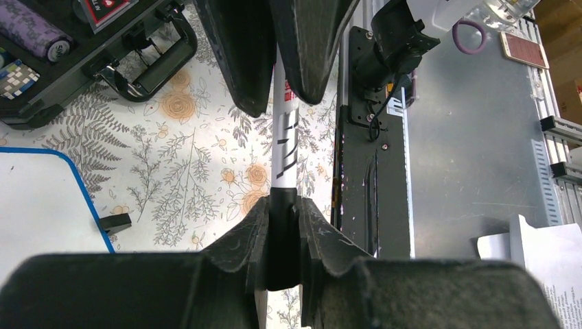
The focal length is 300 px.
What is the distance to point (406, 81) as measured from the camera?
0.53 meters

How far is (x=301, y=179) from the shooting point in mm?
427

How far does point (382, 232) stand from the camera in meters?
0.44

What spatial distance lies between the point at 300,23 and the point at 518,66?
0.86 m

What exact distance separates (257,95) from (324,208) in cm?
33.3

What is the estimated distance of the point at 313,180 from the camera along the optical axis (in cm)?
43.3

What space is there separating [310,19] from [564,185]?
2.634 feet

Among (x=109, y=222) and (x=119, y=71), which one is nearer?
(x=109, y=222)

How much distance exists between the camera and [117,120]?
364mm

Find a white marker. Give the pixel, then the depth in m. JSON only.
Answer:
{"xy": [285, 151], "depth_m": 0.114}

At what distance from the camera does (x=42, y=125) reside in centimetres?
32.2

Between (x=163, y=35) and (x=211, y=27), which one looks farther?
(x=163, y=35)

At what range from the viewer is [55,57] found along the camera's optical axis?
1.042 feet

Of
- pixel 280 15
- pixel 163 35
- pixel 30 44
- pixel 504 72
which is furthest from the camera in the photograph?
pixel 504 72

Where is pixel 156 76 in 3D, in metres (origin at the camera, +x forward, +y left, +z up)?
(0.375, 0.174, 0.117)

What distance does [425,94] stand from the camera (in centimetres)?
56.7

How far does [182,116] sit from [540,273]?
2.124 feet

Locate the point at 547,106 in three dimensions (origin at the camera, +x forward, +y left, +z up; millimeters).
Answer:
(701, -612, 147)
